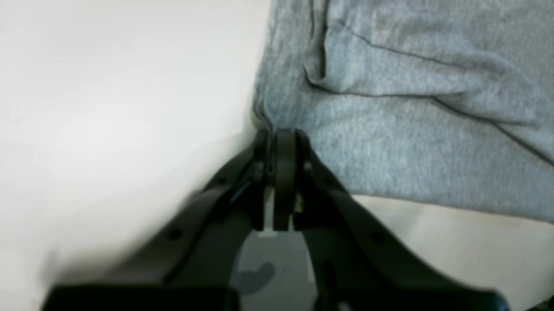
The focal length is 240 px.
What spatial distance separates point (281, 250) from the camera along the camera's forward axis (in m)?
0.162

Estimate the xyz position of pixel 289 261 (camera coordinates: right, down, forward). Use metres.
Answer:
(0.005, 0.073, 0.165)

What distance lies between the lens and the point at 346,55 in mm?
143

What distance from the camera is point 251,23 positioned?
148 millimetres

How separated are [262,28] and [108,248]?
0.162 meters

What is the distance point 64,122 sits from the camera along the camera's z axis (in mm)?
122

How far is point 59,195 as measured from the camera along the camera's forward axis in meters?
0.125

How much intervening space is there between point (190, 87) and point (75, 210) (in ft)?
0.307

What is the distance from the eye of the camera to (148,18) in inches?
5.08

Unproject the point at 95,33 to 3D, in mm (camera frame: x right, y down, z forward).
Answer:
(-98, -66, 122)

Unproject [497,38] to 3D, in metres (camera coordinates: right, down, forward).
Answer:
(0.186, -0.104, 0.199)

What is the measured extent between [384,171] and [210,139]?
0.118 meters

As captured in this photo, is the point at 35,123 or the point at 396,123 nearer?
the point at 35,123

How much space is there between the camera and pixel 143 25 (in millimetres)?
129

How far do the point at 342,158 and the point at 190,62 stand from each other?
110 mm

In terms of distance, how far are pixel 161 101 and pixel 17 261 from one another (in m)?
0.114

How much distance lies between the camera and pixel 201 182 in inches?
5.92

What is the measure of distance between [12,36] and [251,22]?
121 mm

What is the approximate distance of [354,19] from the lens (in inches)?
5.74
